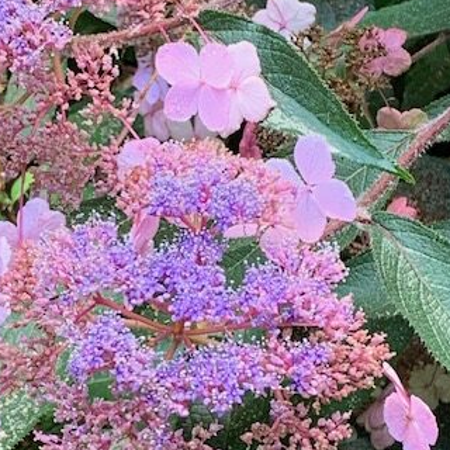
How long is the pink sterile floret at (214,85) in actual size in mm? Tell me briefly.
Somewhere around 36 millimeters.
